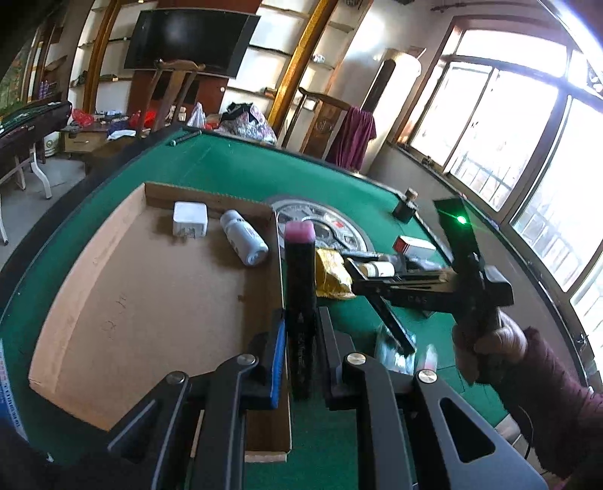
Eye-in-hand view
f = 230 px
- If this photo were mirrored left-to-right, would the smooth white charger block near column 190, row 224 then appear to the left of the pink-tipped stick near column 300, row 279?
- no
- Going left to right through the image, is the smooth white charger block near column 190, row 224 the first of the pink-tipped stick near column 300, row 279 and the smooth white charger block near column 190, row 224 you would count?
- yes
